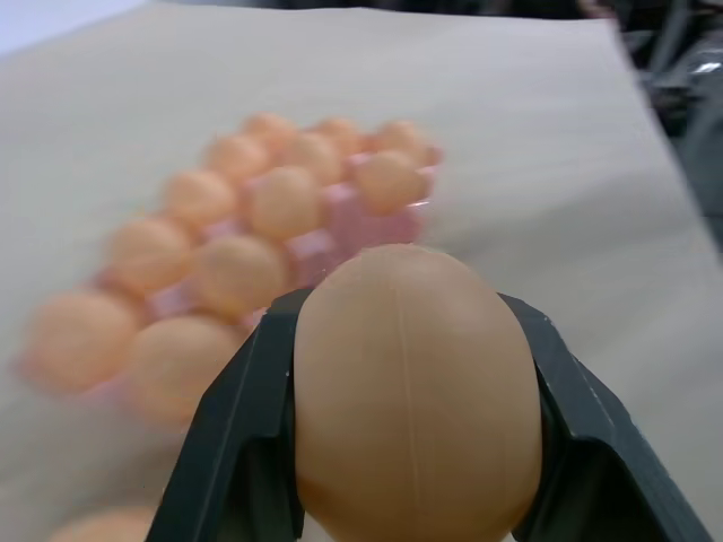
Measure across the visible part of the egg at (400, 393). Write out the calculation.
Physical span ≈ 3.4 cm
Edge pixels: (295, 393), (538, 393)
Span in pixels = 538 - 295 = 243 px
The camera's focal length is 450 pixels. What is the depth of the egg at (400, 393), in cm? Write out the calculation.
Distance = focal length × physical span / span in pixels = 450 × 3.4 / 243 = 6.3 cm
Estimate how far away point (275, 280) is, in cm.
18.5
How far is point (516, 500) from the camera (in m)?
0.059
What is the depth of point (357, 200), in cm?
23.6
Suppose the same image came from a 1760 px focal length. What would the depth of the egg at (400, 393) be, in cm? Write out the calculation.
Distance = focal length × physical span / span in pixels = 1760 × 3.4 / 243 = 24.6 cm
